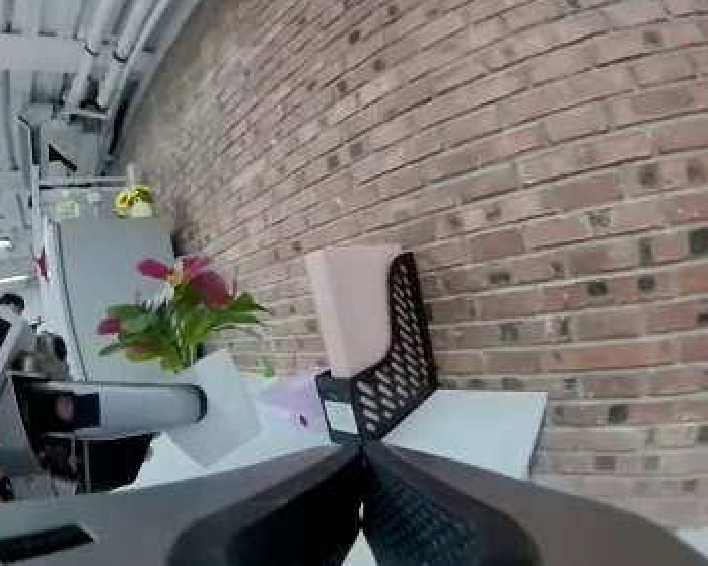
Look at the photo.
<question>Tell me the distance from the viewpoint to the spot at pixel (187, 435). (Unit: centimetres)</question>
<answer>Roughly 17.5 cm from the viewpoint.</answer>
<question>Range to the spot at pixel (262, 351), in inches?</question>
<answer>Estimated at 43.8 in.</answer>
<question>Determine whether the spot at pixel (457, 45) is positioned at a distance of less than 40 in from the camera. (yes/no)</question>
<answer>Yes</answer>
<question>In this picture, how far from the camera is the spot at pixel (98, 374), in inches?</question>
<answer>Somewhere near 40.2 in.</answer>
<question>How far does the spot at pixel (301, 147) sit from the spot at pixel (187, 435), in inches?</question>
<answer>It's about 32.5 in.</answer>
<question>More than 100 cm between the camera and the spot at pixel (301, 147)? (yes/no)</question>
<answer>No</answer>
